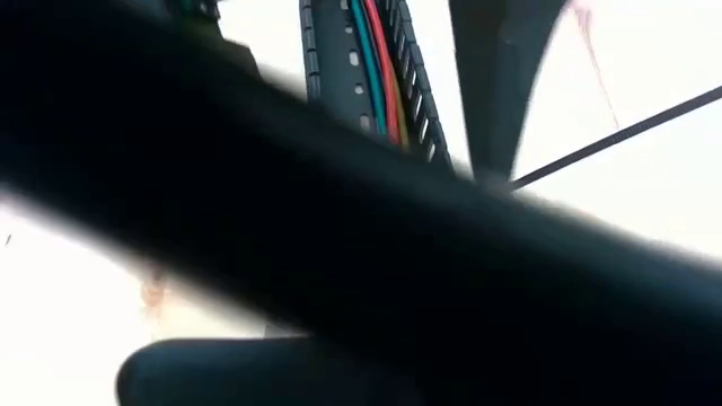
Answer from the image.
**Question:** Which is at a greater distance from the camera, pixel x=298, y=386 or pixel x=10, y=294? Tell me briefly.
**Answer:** The more distant is pixel x=10, y=294.

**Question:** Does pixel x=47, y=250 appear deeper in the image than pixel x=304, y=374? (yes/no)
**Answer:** yes

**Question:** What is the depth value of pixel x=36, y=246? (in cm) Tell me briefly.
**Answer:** It's 15 centimetres away.

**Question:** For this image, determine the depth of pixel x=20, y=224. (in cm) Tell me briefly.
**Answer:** Estimated at 15 centimetres.

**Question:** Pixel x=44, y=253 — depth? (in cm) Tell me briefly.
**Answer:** I'd say 15 centimetres.

